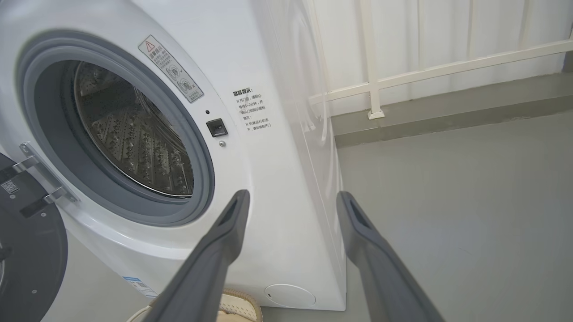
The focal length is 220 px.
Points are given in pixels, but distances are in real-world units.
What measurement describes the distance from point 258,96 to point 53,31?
0.874 ft

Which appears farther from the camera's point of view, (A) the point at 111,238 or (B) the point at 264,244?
(A) the point at 111,238

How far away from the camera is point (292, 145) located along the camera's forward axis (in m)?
0.249

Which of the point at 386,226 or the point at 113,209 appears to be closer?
the point at 113,209

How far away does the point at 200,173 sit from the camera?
0.322m

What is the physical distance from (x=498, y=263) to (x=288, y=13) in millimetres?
643

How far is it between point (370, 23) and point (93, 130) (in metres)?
0.951

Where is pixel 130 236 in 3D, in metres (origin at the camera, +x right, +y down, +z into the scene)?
(-0.334, 0.163, 0.466)

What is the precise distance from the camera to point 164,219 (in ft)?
1.353

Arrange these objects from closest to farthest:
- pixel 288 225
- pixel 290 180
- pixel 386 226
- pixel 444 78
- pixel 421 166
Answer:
pixel 290 180 → pixel 288 225 → pixel 386 226 → pixel 421 166 → pixel 444 78

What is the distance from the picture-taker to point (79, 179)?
1.295ft

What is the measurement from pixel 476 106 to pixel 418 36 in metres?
0.386

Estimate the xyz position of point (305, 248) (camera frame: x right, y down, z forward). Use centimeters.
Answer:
(3.3, 14.0, 34.9)

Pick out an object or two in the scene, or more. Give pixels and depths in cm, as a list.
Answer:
- white railing (371, 81): 94.5 cm

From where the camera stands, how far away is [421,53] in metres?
0.867

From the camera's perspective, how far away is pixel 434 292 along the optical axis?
44.7 cm

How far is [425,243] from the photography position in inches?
21.40

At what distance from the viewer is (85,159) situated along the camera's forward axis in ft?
1.350
